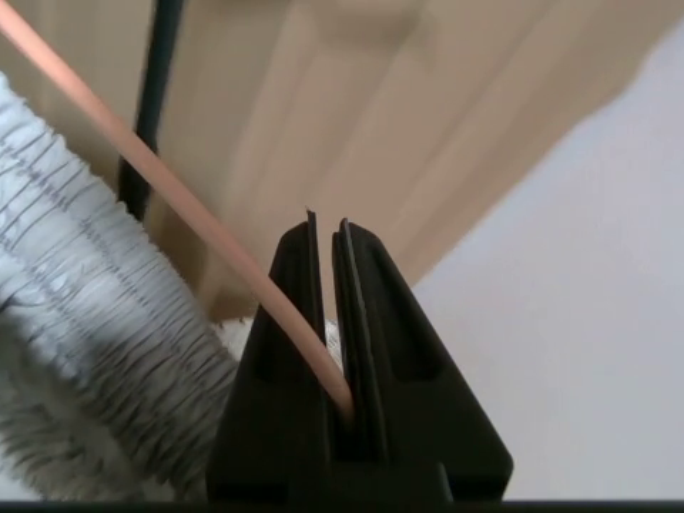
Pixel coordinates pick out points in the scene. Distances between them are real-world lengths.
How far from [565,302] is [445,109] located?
0.438m

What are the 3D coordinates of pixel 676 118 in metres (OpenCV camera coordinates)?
(0.511, -0.212, 0.766)

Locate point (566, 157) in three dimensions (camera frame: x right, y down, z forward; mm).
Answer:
(407, -181, 891)

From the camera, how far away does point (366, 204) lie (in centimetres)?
93.2

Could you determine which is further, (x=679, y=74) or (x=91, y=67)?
(x=679, y=74)

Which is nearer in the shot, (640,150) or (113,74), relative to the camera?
(113,74)

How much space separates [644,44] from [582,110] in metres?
0.125

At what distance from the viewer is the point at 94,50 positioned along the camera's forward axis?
532 mm

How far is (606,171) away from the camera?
84.6 centimetres

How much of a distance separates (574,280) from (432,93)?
44.4cm

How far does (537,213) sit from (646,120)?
22.9 centimetres

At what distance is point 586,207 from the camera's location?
2.872 ft

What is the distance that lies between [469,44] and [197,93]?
0.400 metres

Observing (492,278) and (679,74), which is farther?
(492,278)

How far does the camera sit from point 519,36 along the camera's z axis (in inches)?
27.48

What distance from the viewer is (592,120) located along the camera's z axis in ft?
2.793

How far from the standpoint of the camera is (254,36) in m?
0.612

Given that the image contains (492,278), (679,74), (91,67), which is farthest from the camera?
(492,278)

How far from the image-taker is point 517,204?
0.973m

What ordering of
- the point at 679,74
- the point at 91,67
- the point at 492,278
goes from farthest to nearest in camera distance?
1. the point at 492,278
2. the point at 679,74
3. the point at 91,67

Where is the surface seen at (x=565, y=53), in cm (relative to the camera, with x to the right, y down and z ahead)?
(33.7, -30.9, 73.9)

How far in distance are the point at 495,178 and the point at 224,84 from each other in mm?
565

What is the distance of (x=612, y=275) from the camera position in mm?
857
